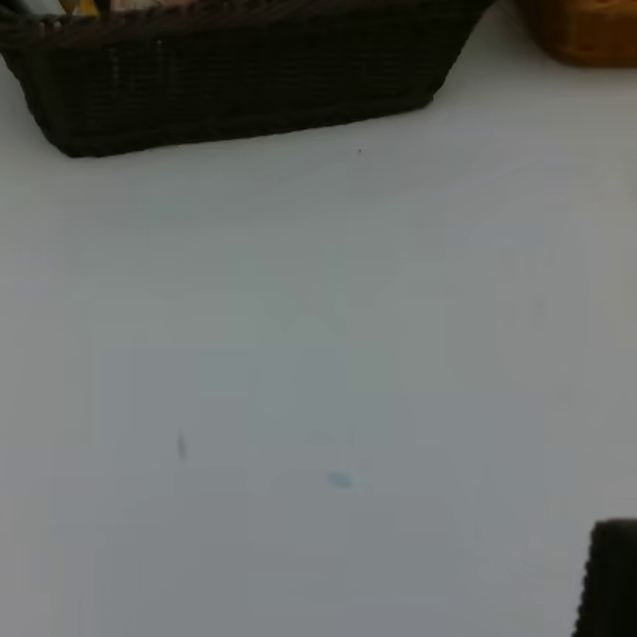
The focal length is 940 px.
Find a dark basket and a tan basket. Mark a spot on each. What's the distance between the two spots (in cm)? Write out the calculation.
Dark basket: at (246, 64), depth ≈ 39.3 cm
Tan basket: at (596, 6), depth ≈ 44.0 cm
Offset across the image ≈ 16.7 cm
Depth offset = 44.0 - 39.3 = 4.7 cm
Total distance = √(offset across the image² + depth offset²) = √(16.7² + 4.7²) = 17.3 cm
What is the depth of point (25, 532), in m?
0.310
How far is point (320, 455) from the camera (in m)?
0.335
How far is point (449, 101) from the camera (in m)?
0.474
